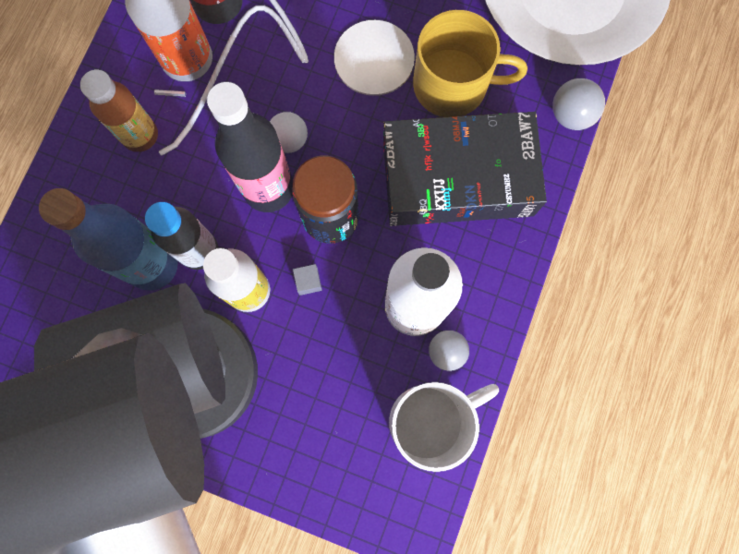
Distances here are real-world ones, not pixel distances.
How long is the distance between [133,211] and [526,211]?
1.459 feet

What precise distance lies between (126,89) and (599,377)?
3.995 feet

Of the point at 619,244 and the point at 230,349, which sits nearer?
the point at 230,349

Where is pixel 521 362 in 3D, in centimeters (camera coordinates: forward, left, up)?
(154.4, -34.7, -19.5)

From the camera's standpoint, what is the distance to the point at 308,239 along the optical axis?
0.766 meters

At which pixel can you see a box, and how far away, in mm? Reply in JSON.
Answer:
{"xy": [463, 168], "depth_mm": 720}

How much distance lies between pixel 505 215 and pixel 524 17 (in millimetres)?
249

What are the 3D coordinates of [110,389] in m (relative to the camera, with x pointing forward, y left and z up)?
(0.361, 0.138, -0.060)

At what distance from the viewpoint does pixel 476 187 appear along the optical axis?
28.18 inches

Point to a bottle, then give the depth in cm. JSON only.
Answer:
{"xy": [119, 111], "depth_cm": 69.2}

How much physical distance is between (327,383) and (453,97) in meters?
0.342

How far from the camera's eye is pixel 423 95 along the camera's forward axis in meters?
0.770

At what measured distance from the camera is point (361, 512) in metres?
0.713

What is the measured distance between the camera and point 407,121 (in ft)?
2.393

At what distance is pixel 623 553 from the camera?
4.820ft

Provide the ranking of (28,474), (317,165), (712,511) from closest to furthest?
(28,474) → (317,165) → (712,511)

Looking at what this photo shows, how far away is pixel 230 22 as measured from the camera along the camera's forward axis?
815 millimetres

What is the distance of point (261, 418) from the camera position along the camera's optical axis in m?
0.731

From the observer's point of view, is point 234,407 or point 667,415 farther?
point 667,415
